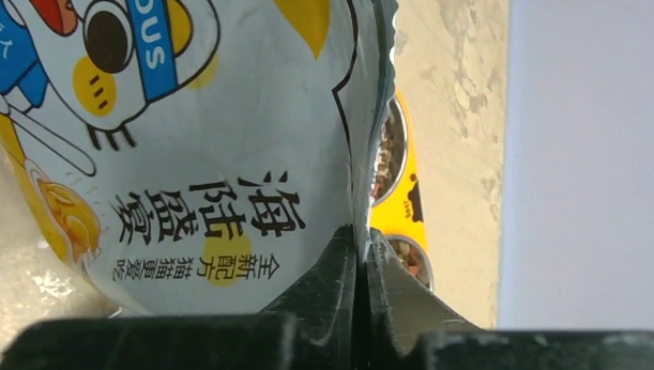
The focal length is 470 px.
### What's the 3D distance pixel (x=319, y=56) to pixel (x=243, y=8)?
31 mm

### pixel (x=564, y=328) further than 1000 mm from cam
No

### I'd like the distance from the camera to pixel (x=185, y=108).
172 mm

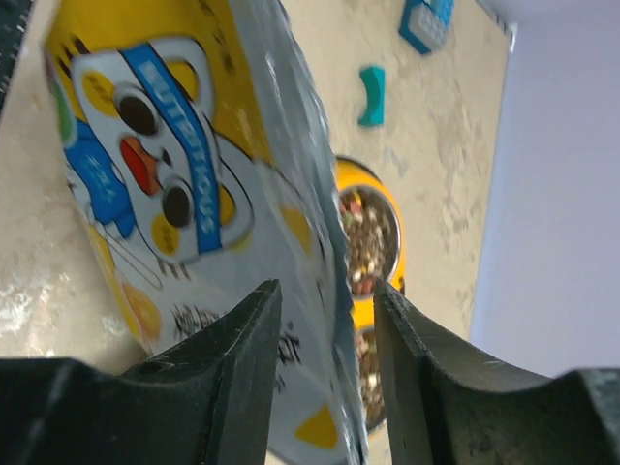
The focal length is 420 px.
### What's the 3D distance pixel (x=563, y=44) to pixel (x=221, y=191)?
828 mm

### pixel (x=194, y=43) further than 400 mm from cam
No

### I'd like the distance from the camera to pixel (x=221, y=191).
188 mm

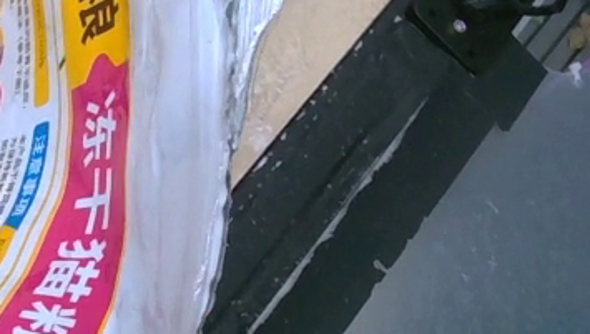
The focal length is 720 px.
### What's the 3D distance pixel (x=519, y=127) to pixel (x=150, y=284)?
455 mm

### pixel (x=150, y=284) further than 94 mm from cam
Yes

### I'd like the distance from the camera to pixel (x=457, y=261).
505 mm

